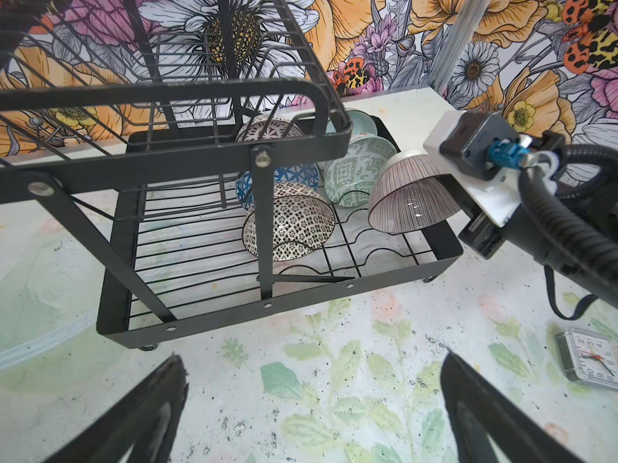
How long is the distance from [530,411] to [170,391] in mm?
406

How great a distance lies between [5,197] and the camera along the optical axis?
11.1cm

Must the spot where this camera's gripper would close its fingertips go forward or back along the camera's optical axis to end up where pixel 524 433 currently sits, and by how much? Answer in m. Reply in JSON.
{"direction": "back", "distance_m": 0.033}

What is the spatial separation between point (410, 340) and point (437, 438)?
9.4 centimetres

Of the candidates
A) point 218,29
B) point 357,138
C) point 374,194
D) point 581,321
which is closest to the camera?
point 374,194

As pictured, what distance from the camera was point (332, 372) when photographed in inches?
12.11

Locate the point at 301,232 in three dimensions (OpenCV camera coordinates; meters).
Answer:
(-0.011, 0.001, 0.375)

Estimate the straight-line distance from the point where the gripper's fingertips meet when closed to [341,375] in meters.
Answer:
0.240

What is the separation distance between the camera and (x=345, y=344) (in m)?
0.325

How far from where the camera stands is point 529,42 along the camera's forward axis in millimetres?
529

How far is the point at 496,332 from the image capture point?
0.352 metres

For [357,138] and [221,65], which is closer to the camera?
[357,138]

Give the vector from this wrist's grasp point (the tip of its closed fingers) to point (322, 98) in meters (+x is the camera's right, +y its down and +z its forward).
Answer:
(0.005, -0.106, 0.023)

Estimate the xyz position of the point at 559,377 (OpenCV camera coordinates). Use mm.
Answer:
(319, 173, 330)

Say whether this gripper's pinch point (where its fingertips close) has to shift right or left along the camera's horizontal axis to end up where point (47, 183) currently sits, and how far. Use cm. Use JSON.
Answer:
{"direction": "left", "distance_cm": 11.3}

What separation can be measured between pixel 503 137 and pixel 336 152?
4.39 inches

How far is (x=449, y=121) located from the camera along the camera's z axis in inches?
6.83

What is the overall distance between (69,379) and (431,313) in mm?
425

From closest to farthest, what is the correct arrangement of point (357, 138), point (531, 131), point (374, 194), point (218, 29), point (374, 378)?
point (374, 194) → point (374, 378) → point (357, 138) → point (218, 29) → point (531, 131)

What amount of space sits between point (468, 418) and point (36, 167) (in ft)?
0.606

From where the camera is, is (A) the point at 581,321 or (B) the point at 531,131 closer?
(A) the point at 581,321

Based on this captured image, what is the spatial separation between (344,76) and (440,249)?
45.1 cm

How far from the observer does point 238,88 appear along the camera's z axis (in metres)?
0.106

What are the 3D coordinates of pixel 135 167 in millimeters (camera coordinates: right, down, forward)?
(-80, -28, 122)

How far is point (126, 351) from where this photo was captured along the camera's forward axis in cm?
29.9

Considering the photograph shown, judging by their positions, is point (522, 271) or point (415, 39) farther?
point (415, 39)

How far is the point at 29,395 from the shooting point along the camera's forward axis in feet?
0.888
